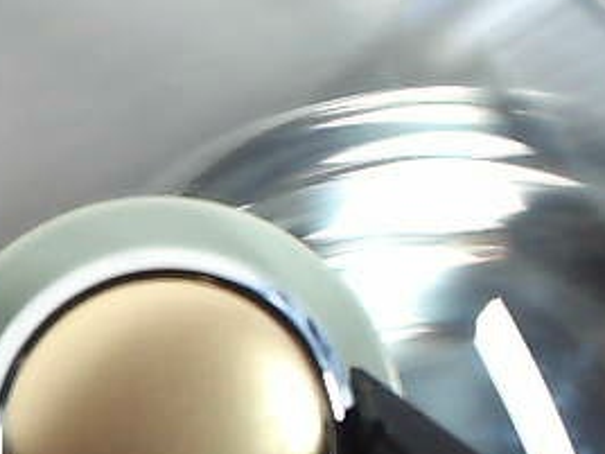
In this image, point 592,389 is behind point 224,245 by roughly 8.9cm.
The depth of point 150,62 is 47.6cm.
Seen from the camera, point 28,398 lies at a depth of 10.7cm.
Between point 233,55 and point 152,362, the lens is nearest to point 152,362.
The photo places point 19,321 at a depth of 11.1cm.
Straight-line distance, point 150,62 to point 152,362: 38.3cm.
